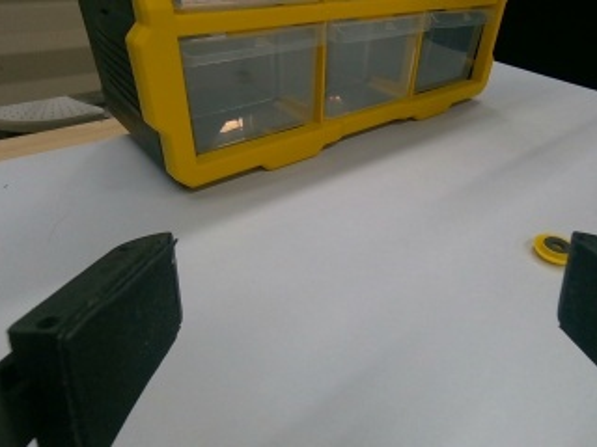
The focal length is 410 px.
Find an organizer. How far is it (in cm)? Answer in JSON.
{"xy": [247, 79], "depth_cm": 29.4}
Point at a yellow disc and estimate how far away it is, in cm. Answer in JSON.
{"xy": [551, 246], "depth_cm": 26.5}
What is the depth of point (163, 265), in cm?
7.9
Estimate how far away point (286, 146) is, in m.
0.330
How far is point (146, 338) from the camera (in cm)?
7.4
